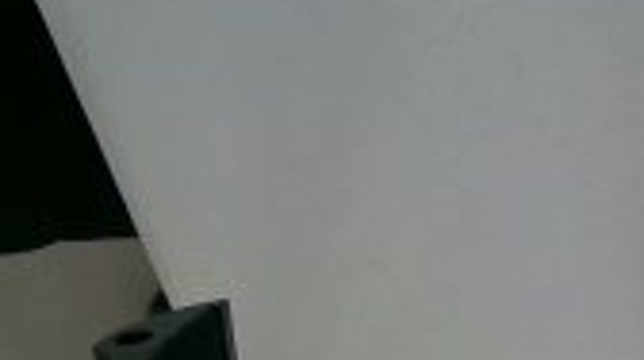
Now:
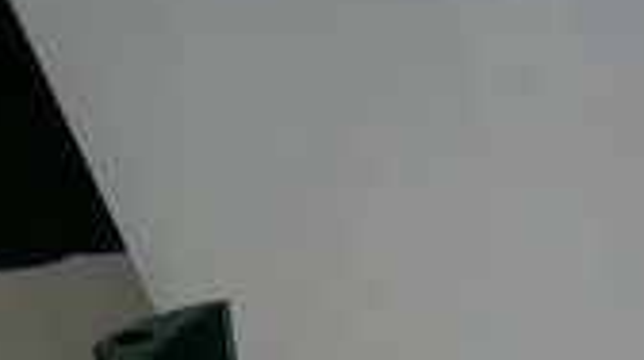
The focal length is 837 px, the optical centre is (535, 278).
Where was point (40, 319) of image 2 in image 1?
out of view
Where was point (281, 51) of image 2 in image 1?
[289, 32]
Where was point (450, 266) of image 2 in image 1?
[444, 237]
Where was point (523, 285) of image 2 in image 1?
[512, 255]
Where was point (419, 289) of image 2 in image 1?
[414, 259]
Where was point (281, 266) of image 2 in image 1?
[283, 238]
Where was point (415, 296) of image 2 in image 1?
[411, 267]
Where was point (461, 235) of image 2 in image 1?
[455, 208]
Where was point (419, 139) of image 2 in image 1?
[417, 117]
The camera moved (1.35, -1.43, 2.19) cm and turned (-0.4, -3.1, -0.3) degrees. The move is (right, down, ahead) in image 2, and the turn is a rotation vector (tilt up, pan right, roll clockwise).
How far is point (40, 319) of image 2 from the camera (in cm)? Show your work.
In image 1: out of view, so can't triangulate
Depth by eye: about 108.9 cm
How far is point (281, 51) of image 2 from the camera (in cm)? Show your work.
In image 1: (289, 32)
Lens distortion: small
Corrected for the turn = (289, 32) rotated by (0.4, 3.1, 0.3) degrees = (338, 28)
Parallax in x = 338 - 281 = 57 px
Pixels from centre = 338 - 535 = -197 px
Depth = (focal length * move right - pixels from centre * move ahead) / parallax = (837 * 1.35 - (-197) * 2.19) / 57 = (1129.95 - (-431.43)) / 57 = 1561.38 / 57 = 27.4 cm
